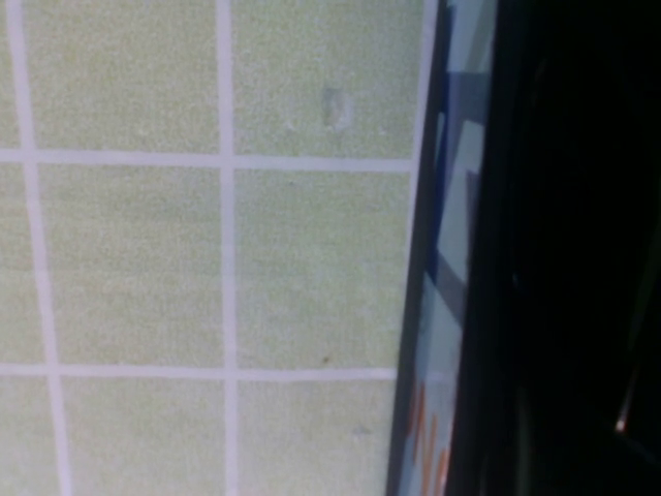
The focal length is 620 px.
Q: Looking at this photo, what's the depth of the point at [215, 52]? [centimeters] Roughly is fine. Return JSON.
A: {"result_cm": 12}
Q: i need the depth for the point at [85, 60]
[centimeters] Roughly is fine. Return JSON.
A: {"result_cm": 12}
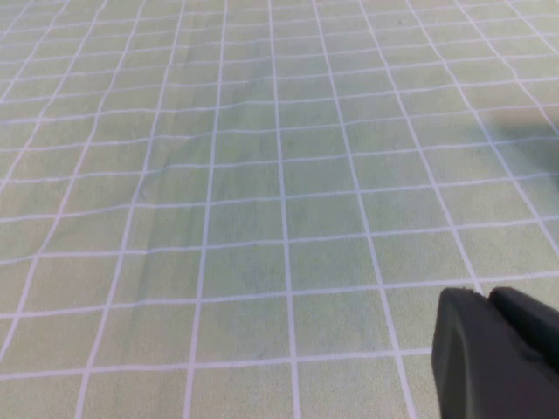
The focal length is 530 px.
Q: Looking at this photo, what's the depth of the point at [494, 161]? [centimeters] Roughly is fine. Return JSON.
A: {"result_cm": 35}
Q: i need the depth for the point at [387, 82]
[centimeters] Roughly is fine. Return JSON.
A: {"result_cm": 45}
